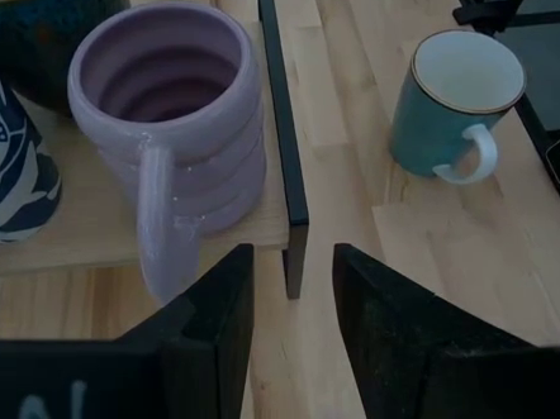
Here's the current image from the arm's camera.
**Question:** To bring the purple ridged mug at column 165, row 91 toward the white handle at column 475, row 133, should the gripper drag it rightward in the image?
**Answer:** yes

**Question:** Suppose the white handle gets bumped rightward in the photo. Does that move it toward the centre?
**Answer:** no

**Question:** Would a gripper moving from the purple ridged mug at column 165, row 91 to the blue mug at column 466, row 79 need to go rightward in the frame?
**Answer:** yes

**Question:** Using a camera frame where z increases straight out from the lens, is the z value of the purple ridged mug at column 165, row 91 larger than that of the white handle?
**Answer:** no

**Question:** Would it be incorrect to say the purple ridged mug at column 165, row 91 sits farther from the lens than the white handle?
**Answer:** yes

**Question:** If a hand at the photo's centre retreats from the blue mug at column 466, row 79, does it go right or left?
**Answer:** left

